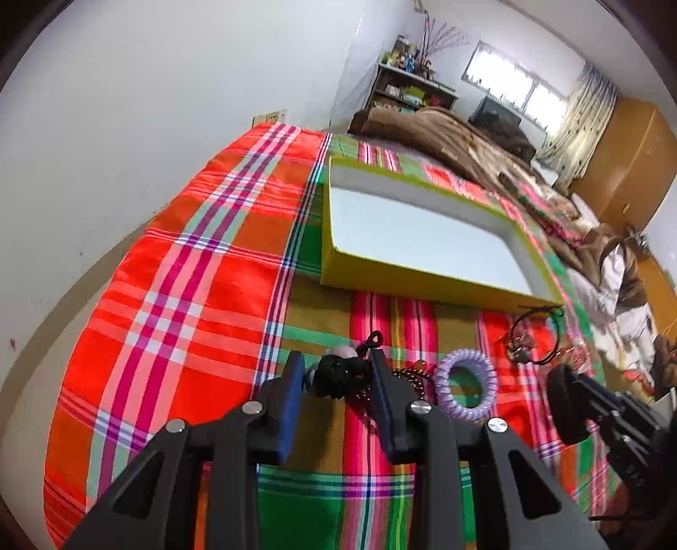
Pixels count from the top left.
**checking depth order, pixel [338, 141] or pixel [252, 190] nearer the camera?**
pixel [252, 190]

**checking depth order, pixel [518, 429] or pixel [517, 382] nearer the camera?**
pixel [518, 429]

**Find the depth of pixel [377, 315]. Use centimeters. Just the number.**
17.9

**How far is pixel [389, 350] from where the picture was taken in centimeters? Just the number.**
16.4

